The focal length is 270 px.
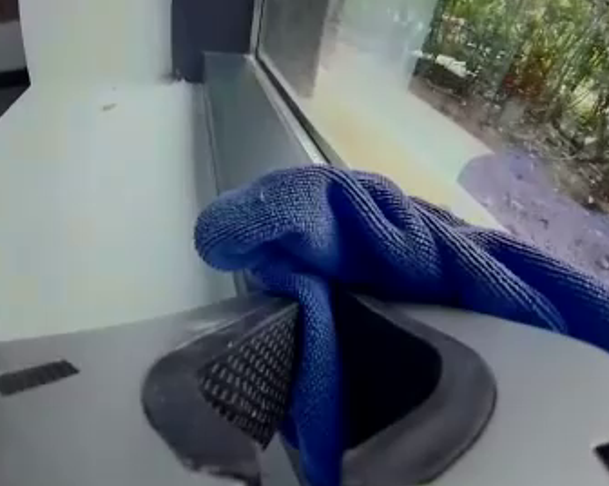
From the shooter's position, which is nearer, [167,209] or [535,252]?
[535,252]

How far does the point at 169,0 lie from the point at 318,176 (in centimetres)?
42.6

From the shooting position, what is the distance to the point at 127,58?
12.83 inches

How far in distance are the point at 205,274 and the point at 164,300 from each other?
0.105 ft

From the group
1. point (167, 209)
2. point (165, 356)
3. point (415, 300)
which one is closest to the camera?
point (165, 356)

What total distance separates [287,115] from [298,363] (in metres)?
0.22

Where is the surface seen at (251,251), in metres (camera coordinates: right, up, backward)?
(-0.019, -0.003, -0.097)

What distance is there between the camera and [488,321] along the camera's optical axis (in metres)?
0.07

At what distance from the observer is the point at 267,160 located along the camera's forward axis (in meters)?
0.19

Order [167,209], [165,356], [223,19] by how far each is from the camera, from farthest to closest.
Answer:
1. [223,19]
2. [167,209]
3. [165,356]

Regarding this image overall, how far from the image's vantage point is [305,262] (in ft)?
0.33

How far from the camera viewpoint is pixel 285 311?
0.302ft

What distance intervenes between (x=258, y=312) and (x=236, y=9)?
409mm

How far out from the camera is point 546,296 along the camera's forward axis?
0.07 meters

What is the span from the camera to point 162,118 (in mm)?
294

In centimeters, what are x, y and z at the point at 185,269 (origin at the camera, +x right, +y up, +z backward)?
(-8.2, -2.1, -19.0)

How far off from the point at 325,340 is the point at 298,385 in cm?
2.1

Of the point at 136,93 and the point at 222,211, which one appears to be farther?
the point at 136,93

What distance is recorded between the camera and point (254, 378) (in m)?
0.08

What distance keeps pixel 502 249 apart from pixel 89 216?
270 mm

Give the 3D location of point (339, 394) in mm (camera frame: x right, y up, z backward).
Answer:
(12, -57, -102)

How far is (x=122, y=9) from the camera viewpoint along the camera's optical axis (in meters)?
0.27

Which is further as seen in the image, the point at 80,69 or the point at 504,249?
the point at 80,69
